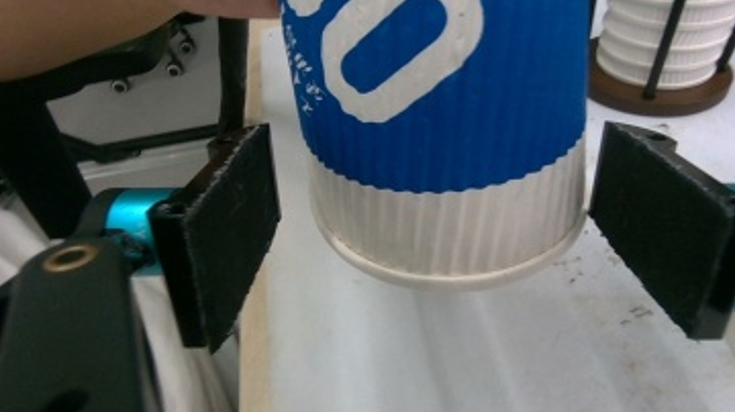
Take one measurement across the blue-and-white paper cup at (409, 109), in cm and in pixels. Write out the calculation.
Actual size ≈ 6.5 cm
Opposite edges: (299, 109), (582, 109)
Size in the image = 582 - 299 = 283 px
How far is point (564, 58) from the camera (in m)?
0.090
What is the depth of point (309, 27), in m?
0.092
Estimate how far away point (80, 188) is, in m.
0.420
